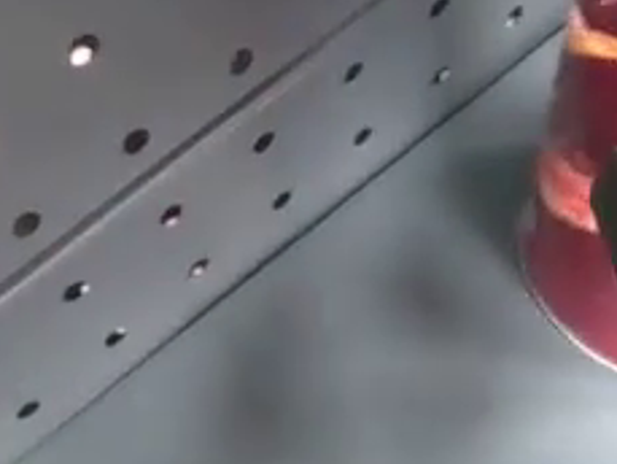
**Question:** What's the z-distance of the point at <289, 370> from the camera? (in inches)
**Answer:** 8.0 inches

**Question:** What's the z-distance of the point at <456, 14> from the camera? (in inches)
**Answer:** 8.2 inches

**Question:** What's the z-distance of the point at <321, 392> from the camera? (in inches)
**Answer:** 7.8 inches

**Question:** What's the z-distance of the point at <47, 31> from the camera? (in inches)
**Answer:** 5.2 inches

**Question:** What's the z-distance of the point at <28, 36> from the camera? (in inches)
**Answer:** 5.2 inches

